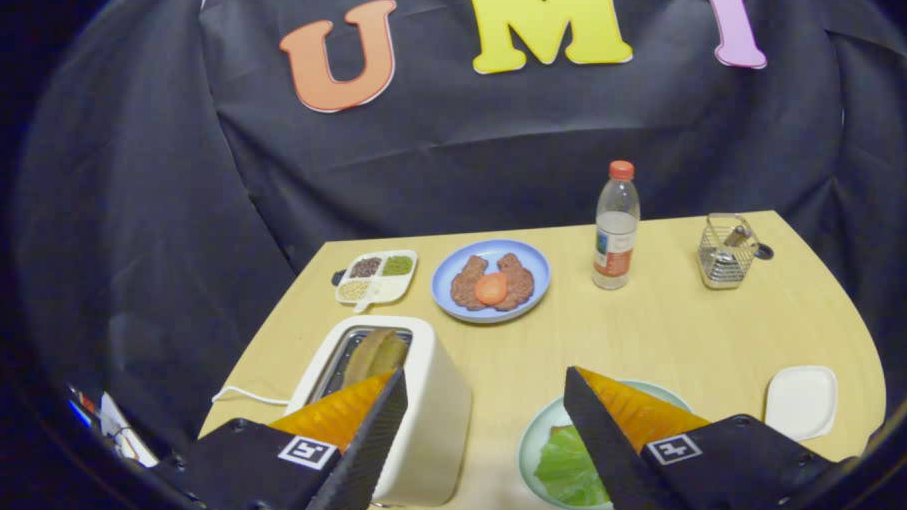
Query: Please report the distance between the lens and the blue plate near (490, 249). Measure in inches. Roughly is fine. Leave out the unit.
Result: 25
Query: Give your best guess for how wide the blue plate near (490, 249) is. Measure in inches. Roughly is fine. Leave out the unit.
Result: 8
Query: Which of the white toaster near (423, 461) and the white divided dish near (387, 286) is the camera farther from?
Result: white divided dish
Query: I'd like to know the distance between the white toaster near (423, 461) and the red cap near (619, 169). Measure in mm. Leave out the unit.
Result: 430
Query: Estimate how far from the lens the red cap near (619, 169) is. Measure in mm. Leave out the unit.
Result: 388
